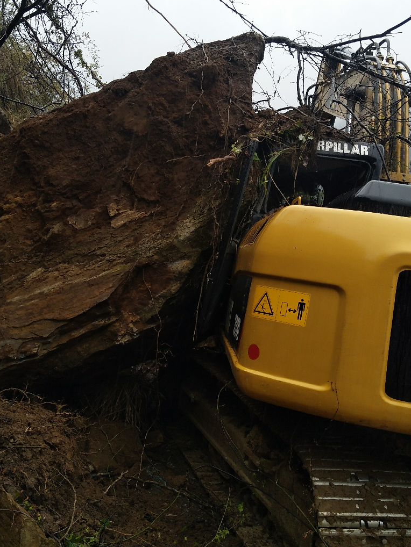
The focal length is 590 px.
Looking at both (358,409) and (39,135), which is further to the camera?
(39,135)

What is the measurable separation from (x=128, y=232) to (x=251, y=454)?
148 cm

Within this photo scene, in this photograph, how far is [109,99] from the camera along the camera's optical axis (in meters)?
3.88

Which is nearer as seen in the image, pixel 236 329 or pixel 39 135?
pixel 236 329

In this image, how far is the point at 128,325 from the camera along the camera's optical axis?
11.2 ft

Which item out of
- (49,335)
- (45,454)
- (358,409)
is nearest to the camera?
(358,409)

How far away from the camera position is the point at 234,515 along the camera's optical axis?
10.1 ft

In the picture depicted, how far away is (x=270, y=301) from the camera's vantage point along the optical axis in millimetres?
2526

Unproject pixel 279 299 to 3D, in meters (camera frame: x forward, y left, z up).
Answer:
(2.49, -0.31, -0.11)

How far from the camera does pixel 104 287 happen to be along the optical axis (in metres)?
3.40

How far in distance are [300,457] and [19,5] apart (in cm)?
260

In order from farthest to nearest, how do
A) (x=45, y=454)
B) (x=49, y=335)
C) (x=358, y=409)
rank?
(x=49, y=335)
(x=45, y=454)
(x=358, y=409)

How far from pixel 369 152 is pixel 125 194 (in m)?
1.55

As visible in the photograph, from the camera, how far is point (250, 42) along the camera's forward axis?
393 centimetres

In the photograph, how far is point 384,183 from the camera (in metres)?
2.75

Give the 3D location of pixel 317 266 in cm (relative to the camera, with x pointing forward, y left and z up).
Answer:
(238, -45, 3)

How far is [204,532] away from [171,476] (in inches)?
22.6

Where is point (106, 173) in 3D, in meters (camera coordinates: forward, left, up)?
(3.80, 0.64, 0.65)

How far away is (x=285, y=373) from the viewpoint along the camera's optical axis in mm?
2434

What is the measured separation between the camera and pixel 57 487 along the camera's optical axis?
2.67 m

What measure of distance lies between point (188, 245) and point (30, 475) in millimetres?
1513

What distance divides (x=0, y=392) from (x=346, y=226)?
2028 millimetres
